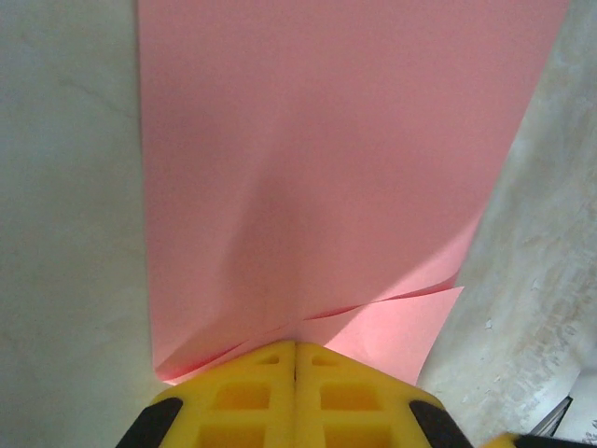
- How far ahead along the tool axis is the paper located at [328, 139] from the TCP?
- Around 0.7 cm to go.
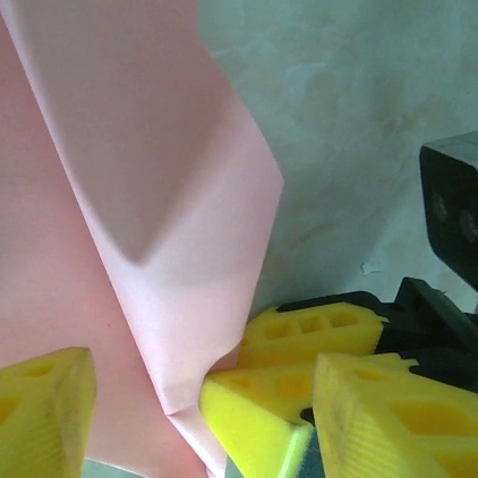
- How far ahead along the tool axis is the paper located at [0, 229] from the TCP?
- Around 3.0 cm to go.
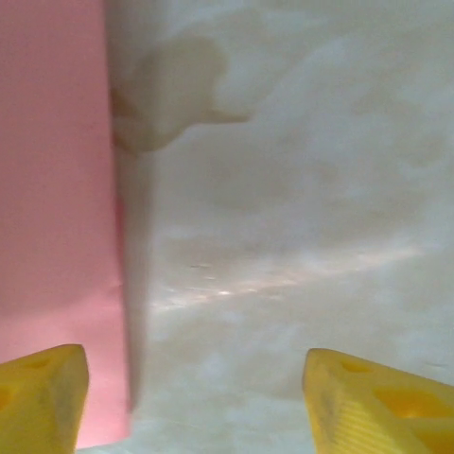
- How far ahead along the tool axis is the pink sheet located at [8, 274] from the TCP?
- Around 3.7 cm to go.
